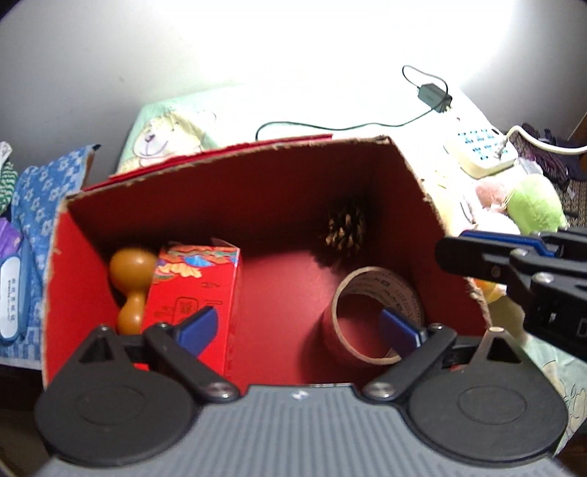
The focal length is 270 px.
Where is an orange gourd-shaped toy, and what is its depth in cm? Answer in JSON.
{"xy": [131, 265], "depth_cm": 21.7}
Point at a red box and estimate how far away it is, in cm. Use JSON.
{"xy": [194, 277], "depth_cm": 22.4}
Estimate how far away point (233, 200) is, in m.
0.222
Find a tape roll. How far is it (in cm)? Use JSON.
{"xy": [380, 284], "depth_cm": 24.3}
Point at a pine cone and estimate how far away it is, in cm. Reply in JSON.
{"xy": [345, 236], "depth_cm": 26.5}
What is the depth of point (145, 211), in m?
0.199
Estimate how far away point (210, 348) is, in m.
0.198
